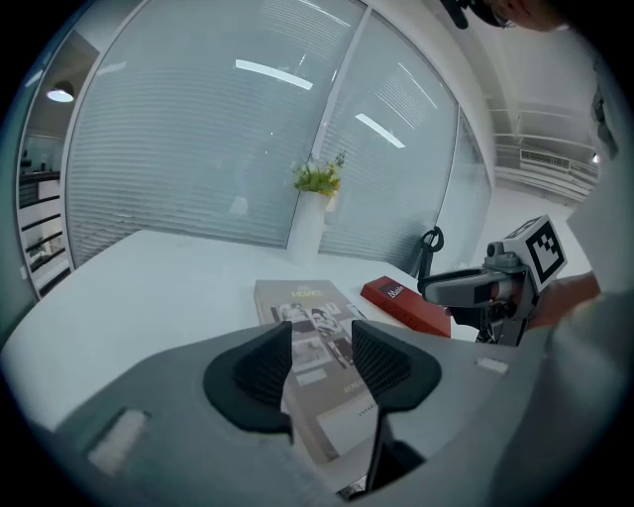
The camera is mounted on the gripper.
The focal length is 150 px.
What's the distance from my viewpoint to the point at (419, 307) in cm? -> about 35.2cm
Locate any blinds and estimate the distance from the camera (cm). Write "can't see it" for anything that's not in the picture. -> (199, 150), 36.5cm
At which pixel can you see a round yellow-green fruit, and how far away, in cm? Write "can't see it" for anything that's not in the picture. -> can't see it
